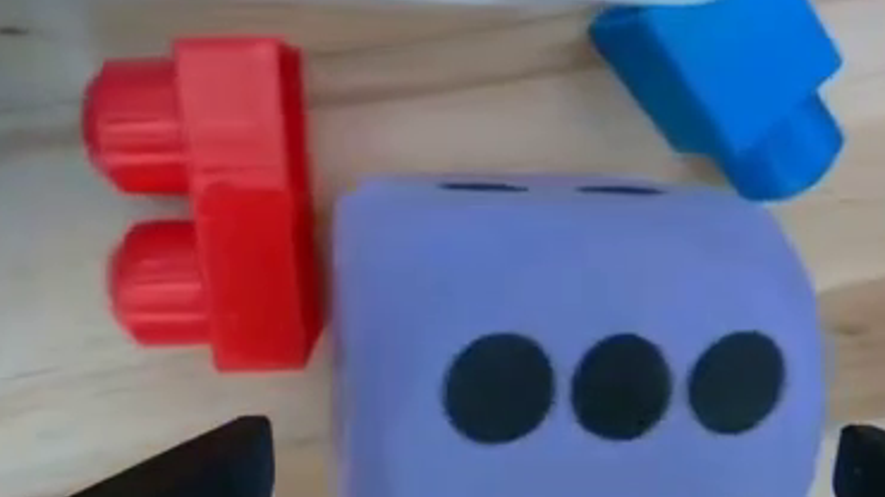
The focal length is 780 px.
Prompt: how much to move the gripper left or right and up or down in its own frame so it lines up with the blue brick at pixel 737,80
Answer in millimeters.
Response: Right: 41 mm and up: 46 mm.

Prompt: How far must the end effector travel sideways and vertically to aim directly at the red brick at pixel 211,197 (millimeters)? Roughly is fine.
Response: Left: 61 mm and up: 26 mm.

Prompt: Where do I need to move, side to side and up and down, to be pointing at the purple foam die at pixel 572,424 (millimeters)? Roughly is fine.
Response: Right: 2 mm and up: 0 mm.

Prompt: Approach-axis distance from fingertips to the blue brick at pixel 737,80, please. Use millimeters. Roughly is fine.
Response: 71 mm.

